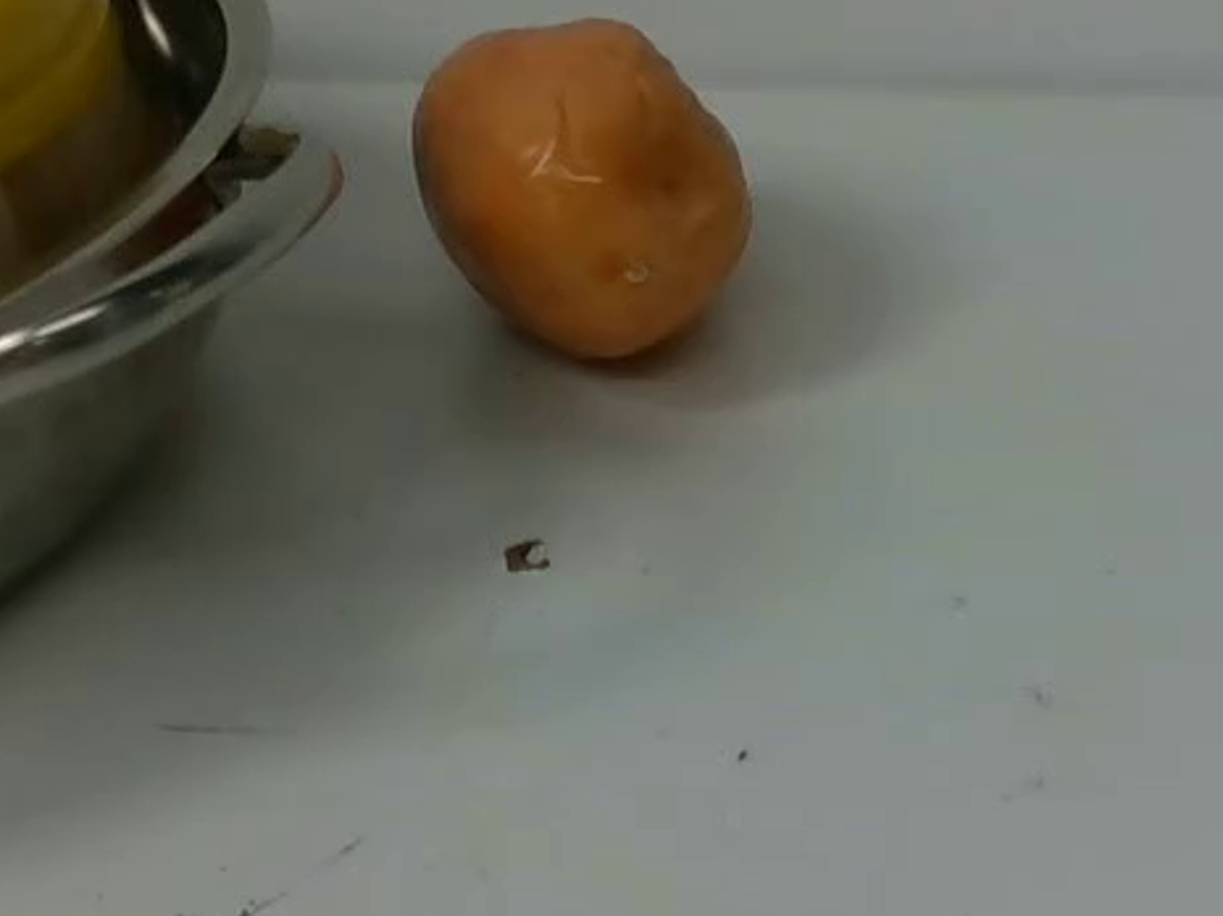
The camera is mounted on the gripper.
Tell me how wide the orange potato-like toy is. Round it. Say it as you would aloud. three inches
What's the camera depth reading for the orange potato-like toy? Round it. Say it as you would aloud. seventeen inches
